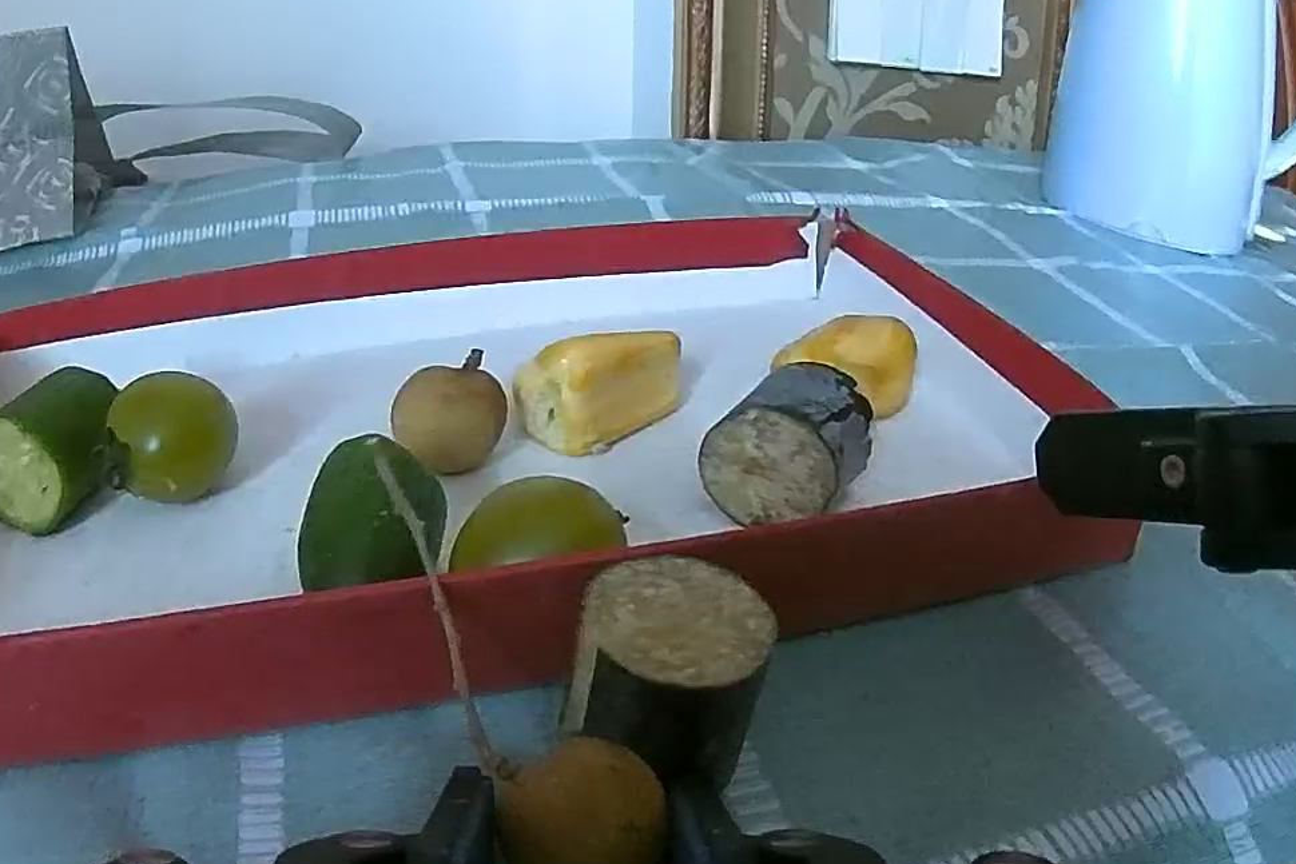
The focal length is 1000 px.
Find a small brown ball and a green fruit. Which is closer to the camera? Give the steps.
Small brown ball: pixel (584, 819), depth ≈ 14.0 cm
Green fruit: pixel (532, 517), depth ≈ 19.4 cm
Compare the depths: 14.0 < 19.4
Closer to the camera: small brown ball
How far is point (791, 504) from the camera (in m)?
0.241
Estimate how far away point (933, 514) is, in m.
0.197
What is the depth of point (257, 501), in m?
0.252
